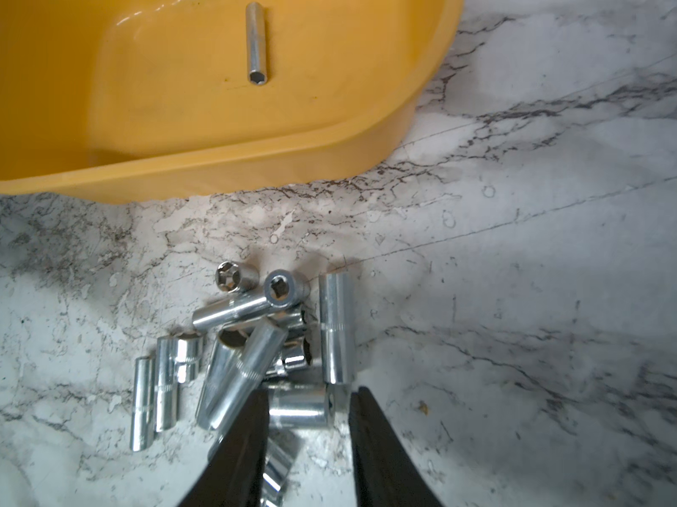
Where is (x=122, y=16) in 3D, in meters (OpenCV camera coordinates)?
(-0.161, -0.164, 0.191)

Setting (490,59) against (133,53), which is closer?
(490,59)

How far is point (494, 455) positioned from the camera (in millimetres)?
134

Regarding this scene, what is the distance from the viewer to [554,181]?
143 millimetres

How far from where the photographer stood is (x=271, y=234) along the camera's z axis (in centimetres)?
16.3

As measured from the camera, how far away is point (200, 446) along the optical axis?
0.506 ft

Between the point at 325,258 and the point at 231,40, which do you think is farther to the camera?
the point at 231,40

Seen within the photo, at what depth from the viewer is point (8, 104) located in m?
0.142

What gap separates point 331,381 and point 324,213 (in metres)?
0.081

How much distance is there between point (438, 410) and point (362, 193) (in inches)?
4.15

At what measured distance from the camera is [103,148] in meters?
0.188

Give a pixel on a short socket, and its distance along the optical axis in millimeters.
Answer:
(298, 411), 135 millimeters

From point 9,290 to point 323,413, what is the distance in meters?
0.255

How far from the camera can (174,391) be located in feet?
0.510

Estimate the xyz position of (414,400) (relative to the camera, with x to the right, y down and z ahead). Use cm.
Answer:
(3.5, 6.5, 14.1)

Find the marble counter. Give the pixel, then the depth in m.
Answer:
(528, 263), 0.141 m

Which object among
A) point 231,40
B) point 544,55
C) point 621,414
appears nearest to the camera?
point 621,414

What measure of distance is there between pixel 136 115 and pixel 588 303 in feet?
0.933

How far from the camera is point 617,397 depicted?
131 mm
